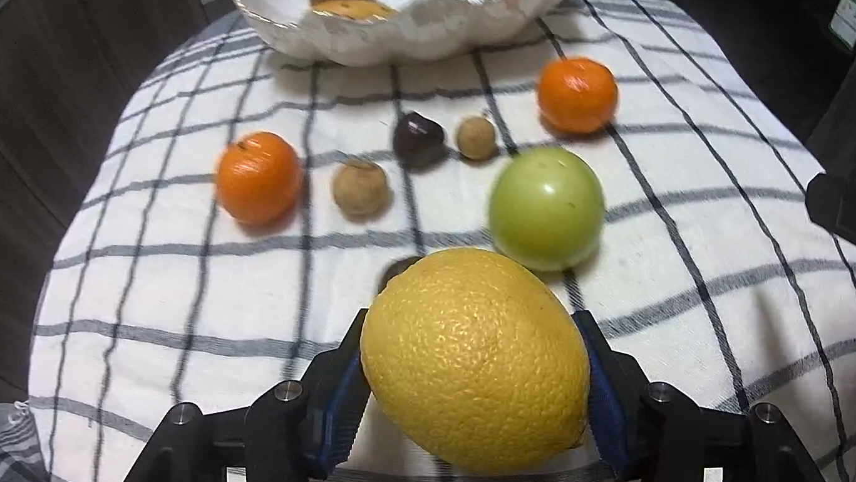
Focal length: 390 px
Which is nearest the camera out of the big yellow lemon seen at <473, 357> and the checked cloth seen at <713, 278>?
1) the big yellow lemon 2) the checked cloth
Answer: 1)
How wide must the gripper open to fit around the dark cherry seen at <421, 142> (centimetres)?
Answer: 2.7 centimetres
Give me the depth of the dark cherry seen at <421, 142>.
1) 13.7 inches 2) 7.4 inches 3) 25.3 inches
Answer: 2)
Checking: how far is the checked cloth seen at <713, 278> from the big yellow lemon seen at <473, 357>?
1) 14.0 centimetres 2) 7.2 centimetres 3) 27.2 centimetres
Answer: 1)
